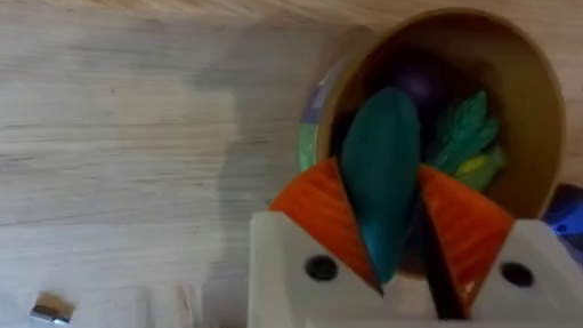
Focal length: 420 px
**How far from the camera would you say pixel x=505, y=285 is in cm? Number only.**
11.0

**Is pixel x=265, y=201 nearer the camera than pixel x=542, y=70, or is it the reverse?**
pixel x=542, y=70

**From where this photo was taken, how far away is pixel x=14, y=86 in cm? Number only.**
25.5

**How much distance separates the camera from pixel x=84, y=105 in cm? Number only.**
26.6

